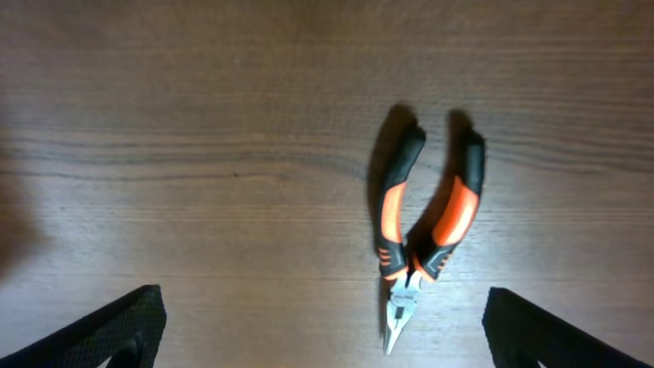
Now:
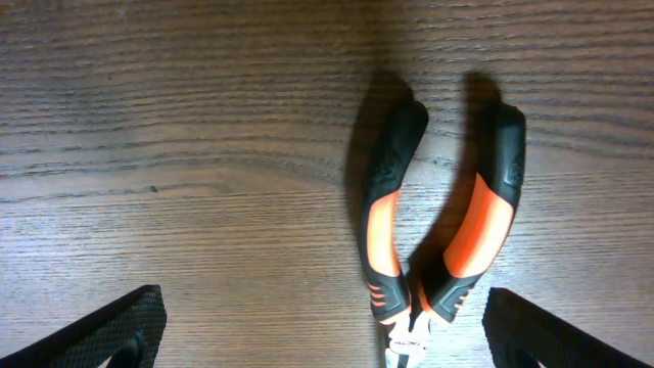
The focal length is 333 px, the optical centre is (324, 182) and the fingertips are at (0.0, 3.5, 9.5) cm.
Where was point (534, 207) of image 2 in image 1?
[494, 201]
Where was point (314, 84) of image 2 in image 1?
[353, 112]
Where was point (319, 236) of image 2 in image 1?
[346, 215]
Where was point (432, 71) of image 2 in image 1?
[429, 108]
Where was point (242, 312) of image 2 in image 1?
[282, 272]
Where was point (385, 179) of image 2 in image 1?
[397, 175]
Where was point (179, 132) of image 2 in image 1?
[259, 138]
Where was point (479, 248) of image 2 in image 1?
[455, 225]
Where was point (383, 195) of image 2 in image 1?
[394, 186]
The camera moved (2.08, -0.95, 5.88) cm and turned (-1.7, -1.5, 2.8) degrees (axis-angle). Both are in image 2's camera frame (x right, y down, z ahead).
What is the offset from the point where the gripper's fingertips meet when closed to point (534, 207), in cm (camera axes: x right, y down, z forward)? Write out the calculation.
In image 1: (494, 201)
Lens distortion: small
With the camera's turn undone = (494, 201) rotated by (1.7, 1.5, -2.8) degrees = (505, 183)
Shift in x = 505 - 534 = -29 px
Pixels from centre = 505 - 324 = 181 px
Depth = (focal length * move right - pixels from centre * move ahead) / shift = (333 * 2.08 - 181 * 5.88) / (-29) = (692.64 - 1064.28) / (-29) = -371.64 / (-29) = 12.8 cm
Right of the camera = (x - centre x) * depth / focal length = (534 - 324) * 12.8 / 333 = 8.1 cm
Down from the camera = (y - centre y) * depth / focal length = (207 - 182) * 12.8 / 333 = 1.0 cm
Offset = (right, down, depth) - fingertips = (8.1, 1.0, 12.8) - (0.0, 3.5, 9.5) = (8.1, -2.5, 3.3) cm
Would the fingertips close on that exact spot? no
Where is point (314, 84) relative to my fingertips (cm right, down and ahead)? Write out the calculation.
In image 1: (353, 112)
Lens distortion: small
With the camera's turn undone = (353, 112) rotated by (1.7, 1.5, -2.8) degrees = (358, 100)
Shift in x = 358 - 314 = 44 px
Pixels from centre = 358 - 324 = 34 px
Depth = (focal length * move right - pixels from centre * move ahead) / shift = (333 * 2.08 - 34 * 5.88) / 44 = (692.64 - 199.92) / 44 = 492.72 / 44 = 11.2 cm
Right of the camera = (x - centre x) * depth / focal length = (314 - 324) * 11.2 / 333 = -0.3 cm
Down from the camera = (y - centre y) * depth / focal length = (84 - 182) * 11.2 / 333 = -3.3 cm
Offset = (right, down, depth) - fingertips = (-0.3, -3.3, 11.2) - (0.0, 3.5, 9.5) = (-0.3, -6.8, 1.7) cm
Would the fingertips close on that exact spot? no
